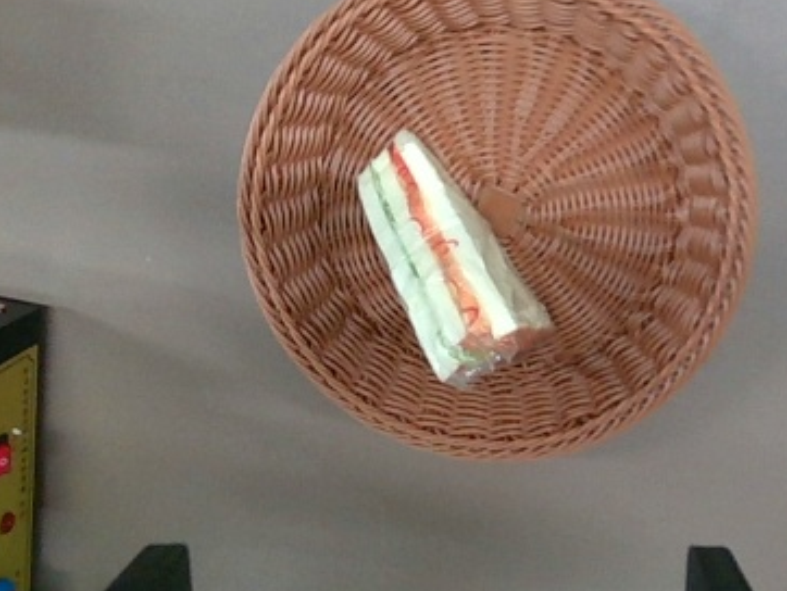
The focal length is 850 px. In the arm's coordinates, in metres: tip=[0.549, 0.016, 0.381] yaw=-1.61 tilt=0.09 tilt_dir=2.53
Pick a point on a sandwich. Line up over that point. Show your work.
Sandwich: at (453, 257)
Where the gripper would land: (512, 233)
Gap right in the picture ≈ -0.028 m
Gap up in the picture ≈ 0.002 m
Picture right, in the arm's axes = (cos(yaw), sin(yaw)) = (cos(-1.61), sin(-1.61)) = (-0.039, -0.999)
Picture up, in the arm's axes = (-sin(yaw), cos(yaw)) = (0.999, -0.039)
Move = gap right * picture right + gap up * picture up = -0.028 * (-0.039, -0.999) + 0.002 * (0.999, -0.039) = (0.003, 0.028) m
New position = tip + move = (0.549, 0.016) + (0.003, 0.028) = (0.552, 0.044) m
Distance to move = sqrt(0.003^2 + 0.028^2) = 0.028 m
Lined up before moving (within 0.02 m)? 0.028 >= 0.02, so no
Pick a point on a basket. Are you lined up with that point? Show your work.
Basket: at (622, 107)
Where the gripper would land: (512, 233)
Gap right in the picture ≈ 0.066 m
Gap up in the picture ≈ 0.076 m
Picture right, in the arm's axes = (cos(yaw), sin(yaw)) = (cos(-1.61), sin(-1.61)) = (-0.039, -0.999)
Picture up, in the arm's axes = (-sin(yaw), cos(yaw)) = (0.999, -0.039)
Move = gap right * picture right + gap up * picture up = 0.066 * (-0.039, -0.999) + 0.076 * (0.999, -0.039) = (0.073, -0.069) m
New position = tip + move = (0.549, 0.016) + (0.073, -0.069) = (0.622, -0.053) m
Distance to move = sqrt(0.073^2 + (-0.069)^2) = 0.100 m
Lined up (within 0.02 m)? 0.100 >= 0.02, so no
